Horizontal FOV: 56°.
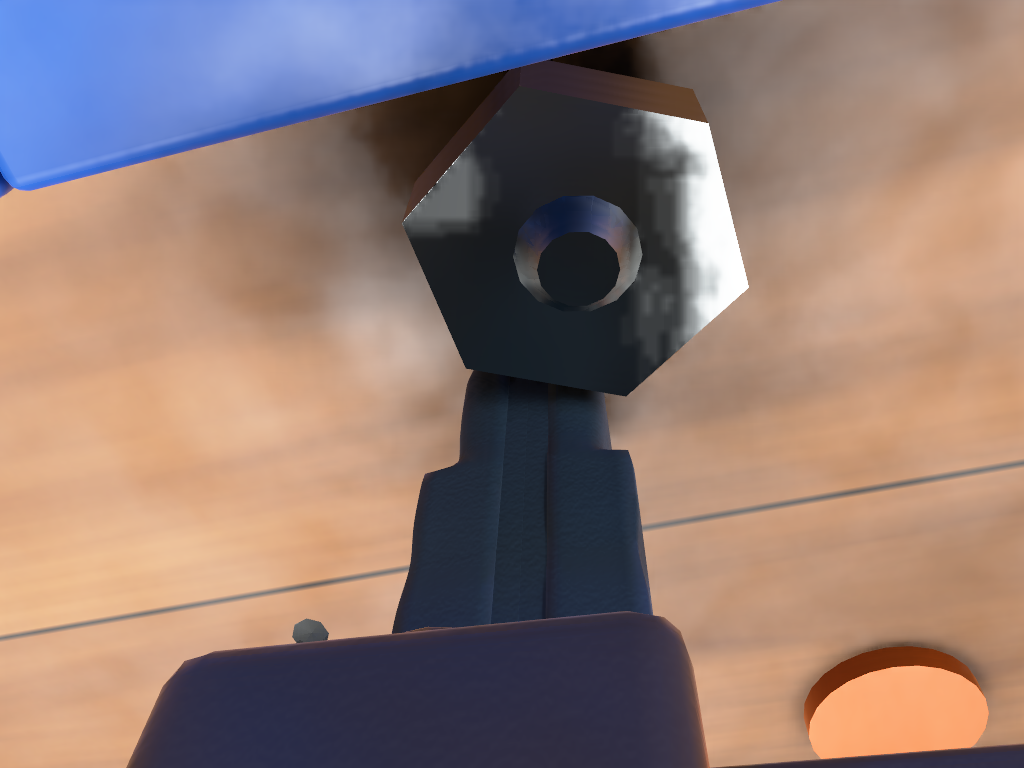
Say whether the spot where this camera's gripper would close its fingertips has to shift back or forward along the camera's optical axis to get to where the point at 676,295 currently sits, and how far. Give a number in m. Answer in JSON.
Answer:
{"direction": "back", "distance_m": 0.036}

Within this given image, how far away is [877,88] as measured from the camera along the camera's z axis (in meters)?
0.135

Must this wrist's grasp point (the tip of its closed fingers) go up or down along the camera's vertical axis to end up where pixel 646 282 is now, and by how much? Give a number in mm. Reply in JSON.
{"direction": "up", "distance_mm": 20}

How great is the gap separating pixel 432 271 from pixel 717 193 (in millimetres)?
36

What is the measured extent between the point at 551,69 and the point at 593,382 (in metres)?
0.040

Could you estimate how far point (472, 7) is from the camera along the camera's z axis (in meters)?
0.078

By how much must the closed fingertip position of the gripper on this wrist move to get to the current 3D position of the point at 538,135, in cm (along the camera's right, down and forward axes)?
(-0.2, -3.6, -4.7)

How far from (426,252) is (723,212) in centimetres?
3.7

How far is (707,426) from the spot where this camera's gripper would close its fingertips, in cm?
3.0

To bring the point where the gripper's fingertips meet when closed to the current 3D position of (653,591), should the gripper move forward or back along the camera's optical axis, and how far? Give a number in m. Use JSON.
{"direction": "forward", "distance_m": 0.030}

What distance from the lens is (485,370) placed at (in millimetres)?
129

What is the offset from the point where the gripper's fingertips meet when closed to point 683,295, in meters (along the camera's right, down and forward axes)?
(0.017, -0.018, -0.036)

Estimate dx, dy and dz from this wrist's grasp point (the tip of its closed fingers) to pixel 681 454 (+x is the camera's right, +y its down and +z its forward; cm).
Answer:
(2.5, 0.6, 1.2)

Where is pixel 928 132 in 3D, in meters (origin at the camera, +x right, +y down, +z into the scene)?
(0.060, -0.036, 0.138)

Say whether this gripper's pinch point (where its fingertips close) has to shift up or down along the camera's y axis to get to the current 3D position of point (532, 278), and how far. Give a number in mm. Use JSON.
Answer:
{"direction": "up", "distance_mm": 20}

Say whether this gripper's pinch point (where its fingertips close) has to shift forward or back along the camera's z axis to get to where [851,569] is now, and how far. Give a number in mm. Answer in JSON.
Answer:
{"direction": "forward", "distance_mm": 25}

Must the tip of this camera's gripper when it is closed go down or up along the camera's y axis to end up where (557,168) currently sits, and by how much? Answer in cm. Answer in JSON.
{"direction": "up", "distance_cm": 3.2}

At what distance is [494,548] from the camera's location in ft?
0.363

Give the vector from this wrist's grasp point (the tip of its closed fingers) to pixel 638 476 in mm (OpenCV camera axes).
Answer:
(18, 10, 15)

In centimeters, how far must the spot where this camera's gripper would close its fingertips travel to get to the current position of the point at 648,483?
2.7
